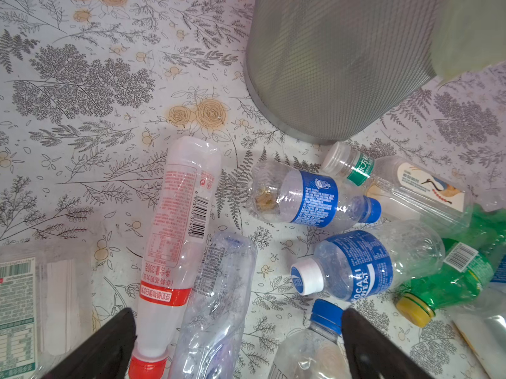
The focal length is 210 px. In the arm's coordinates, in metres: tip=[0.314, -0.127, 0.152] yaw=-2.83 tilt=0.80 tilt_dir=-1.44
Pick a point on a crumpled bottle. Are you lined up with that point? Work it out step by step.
Crumpled bottle: pixel (217, 295)
Going straight down, the gripper lands at: (216, 297)
Gap right in the image: about 0.001 m
Gap up in the image: about 0.002 m
Image right, in the arm's axes = (cos(yaw), sin(yaw)) = (cos(-2.83), sin(-2.83)) = (-0.952, -0.307)
Image up, in the arm's axes = (-sin(yaw), cos(yaw)) = (0.307, -0.952)
Move = gap right * image right + gap up * image up = 0.001 * (-0.952, -0.307) + 0.002 * (0.307, -0.952) = (0.000, -0.002) m
New position = tip + move = (0.314, -0.127) + (0.000, -0.002) = (0.314, -0.129) m
Distance to move = sqrt(0.000^2 + (-0.002)^2) = 0.002 m
Lined up (within 0.02 m)? 0.002 < 0.02, so yes
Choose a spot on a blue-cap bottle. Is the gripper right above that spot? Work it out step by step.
Blue-cap bottle: pixel (323, 328)
Going straight down, the gripper lands at: (216, 297)
Gap right in the image: about 0.103 m
Gap up in the image: about -0.028 m
Image right, in the arm's axes = (cos(yaw), sin(yaw)) = (cos(-2.83), sin(-2.83)) = (-0.952, -0.307)
Image up, in the arm's axes = (-sin(yaw), cos(yaw)) = (0.307, -0.952)
Move = gap right * image right + gap up * image up = 0.103 * (-0.952, -0.307) + (-0.028) * (0.307, -0.952) = (-0.107, -0.005) m
New position = tip + move = (0.314, -0.127) + (-0.107, -0.005) = (0.207, -0.132) m
Distance to move = sqrt((-0.107)^2 + (-0.005)^2) = 0.107 m
Lined up (within 0.02 m)? 0.107 >= 0.02, so no
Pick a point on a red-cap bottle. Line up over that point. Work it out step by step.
Red-cap bottle: pixel (174, 230)
Going straight down, the gripper lands at: (216, 297)
Gap right in the image: about -0.040 m
Gap up in the image: about 0.053 m
Image right, in the arm's axes = (cos(yaw), sin(yaw)) = (cos(-2.83), sin(-2.83)) = (-0.952, -0.307)
Image up, in the arm's axes = (-sin(yaw), cos(yaw)) = (0.307, -0.952)
Move = gap right * image right + gap up * image up = -0.040 * (-0.952, -0.307) + 0.053 * (0.307, -0.952) = (0.054, -0.038) m
New position = tip + move = (0.314, -0.127) + (0.054, -0.038) = (0.368, -0.165) m
Distance to move = sqrt(0.054^2 + (-0.038)^2) = 0.066 m
Lined up already (within 0.02 m)? 0.066 >= 0.02, so no
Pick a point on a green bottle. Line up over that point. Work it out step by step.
Green bottle: pixel (463, 272)
Going straight down, the gripper lands at: (216, 297)
Gap right in the image: about 0.266 m
Gap up in the image: about 0.020 m
Image right, in the arm's axes = (cos(yaw), sin(yaw)) = (cos(-2.83), sin(-2.83)) = (-0.952, -0.307)
Image up, in the arm's axes = (-sin(yaw), cos(yaw)) = (0.307, -0.952)
Move = gap right * image right + gap up * image up = 0.266 * (-0.952, -0.307) + 0.020 * (0.307, -0.952) = (-0.247, -0.101) m
New position = tip + move = (0.314, -0.127) + (-0.247, -0.101) = (0.067, -0.228) m
Distance to move = sqrt((-0.247)^2 + (-0.101)^2) = 0.267 m
Lined up already (within 0.02 m)? 0.267 >= 0.02, so no
